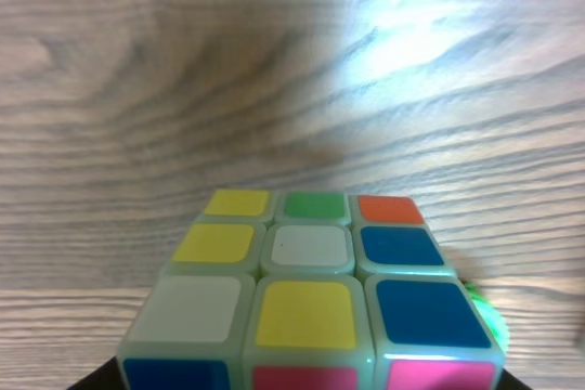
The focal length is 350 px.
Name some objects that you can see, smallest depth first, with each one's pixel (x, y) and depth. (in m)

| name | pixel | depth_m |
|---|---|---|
| green plastic object | [293, 206] | 0.095 |
| green plastic object | [493, 319] | 0.163 |

